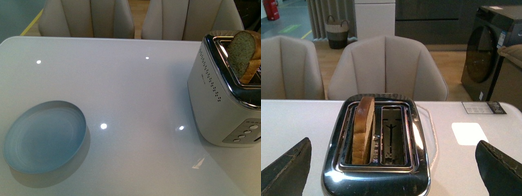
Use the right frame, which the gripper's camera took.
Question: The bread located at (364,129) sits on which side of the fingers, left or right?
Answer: Left, I think.

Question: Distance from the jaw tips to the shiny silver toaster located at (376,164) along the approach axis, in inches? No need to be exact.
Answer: About 5 in.

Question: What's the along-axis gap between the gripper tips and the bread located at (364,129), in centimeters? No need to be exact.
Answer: 16 cm from the fingertips.

